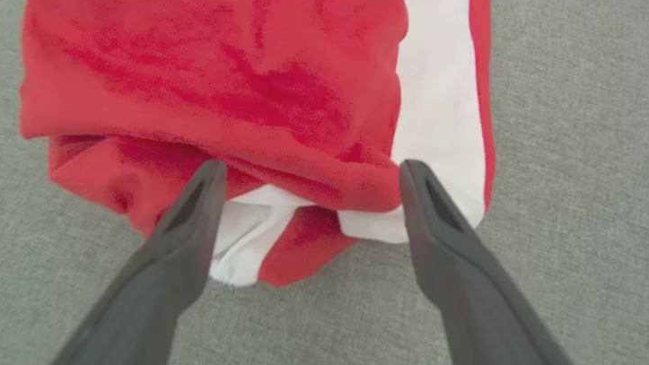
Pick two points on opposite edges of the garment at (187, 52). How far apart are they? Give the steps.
Physical size ≈ 17.3 cm
Edges: (23, 55), (487, 48)
Size in pixels = √((487 - 23)² + (55 - 48)²) = 464 px
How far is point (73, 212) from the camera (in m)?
0.163
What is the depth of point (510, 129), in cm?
17.8
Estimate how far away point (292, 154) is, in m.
0.120
